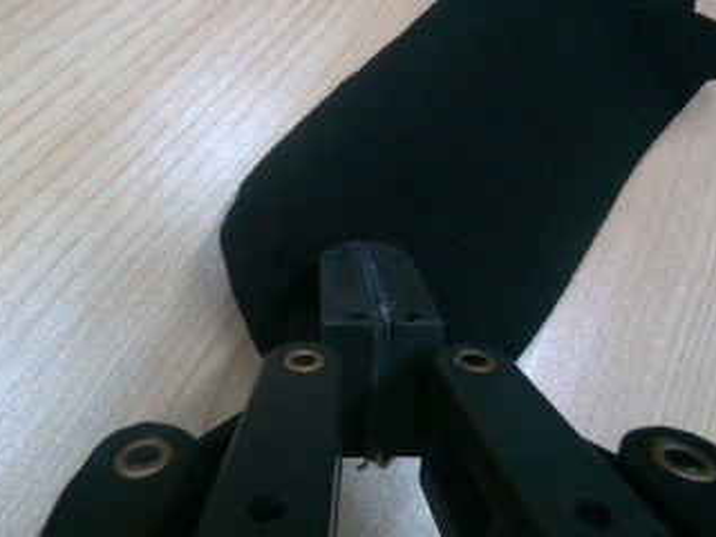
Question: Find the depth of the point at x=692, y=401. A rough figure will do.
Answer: about 5 in

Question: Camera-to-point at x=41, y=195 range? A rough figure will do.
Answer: about 4 in

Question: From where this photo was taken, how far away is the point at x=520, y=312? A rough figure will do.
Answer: about 4 in

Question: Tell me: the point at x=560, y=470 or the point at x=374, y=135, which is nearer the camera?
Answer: the point at x=560, y=470

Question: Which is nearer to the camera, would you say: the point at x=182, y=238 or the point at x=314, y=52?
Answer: the point at x=182, y=238

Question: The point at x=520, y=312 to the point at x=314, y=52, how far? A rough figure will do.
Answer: about 4 in

